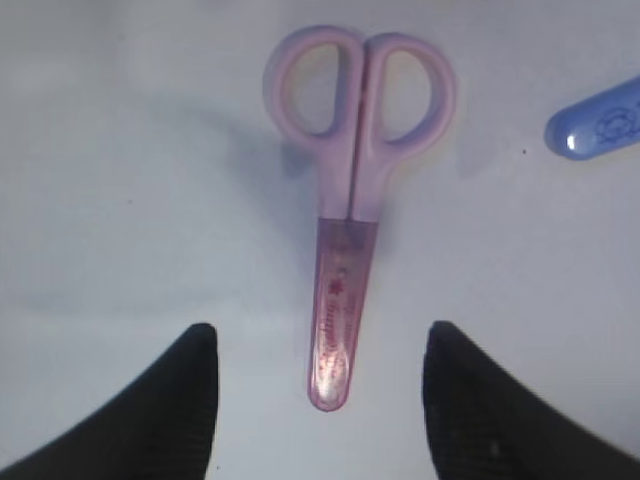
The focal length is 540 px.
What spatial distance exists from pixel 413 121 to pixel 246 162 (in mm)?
52

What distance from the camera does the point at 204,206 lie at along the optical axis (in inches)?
6.74

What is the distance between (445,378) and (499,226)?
8.2 cm

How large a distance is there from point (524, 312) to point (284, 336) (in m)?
0.08

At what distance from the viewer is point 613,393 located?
0.633 feet

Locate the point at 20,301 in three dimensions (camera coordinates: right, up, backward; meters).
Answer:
(-0.101, -0.020, -0.183)

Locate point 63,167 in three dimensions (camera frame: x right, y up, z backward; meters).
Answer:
(-0.080, 0.022, -0.167)

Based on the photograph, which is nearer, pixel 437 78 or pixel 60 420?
pixel 437 78

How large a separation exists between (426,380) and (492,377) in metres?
0.03

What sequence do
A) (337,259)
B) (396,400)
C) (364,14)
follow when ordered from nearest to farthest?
1. (364,14)
2. (337,259)
3. (396,400)

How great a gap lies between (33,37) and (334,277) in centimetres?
11.4

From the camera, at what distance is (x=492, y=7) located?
0.495 ft

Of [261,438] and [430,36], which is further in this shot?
[261,438]

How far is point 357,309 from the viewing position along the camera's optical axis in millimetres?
178

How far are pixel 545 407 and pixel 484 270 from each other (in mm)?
95

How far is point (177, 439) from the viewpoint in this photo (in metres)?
0.09

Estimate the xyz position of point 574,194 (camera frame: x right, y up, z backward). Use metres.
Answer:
(0.078, 0.014, -0.169)

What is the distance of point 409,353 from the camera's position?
188 mm

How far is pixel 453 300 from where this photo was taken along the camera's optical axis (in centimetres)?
18.1

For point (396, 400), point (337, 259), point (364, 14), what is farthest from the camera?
point (396, 400)

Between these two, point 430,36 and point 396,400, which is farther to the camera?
point 396,400

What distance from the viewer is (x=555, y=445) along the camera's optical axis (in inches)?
2.95

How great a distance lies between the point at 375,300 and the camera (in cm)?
18.1
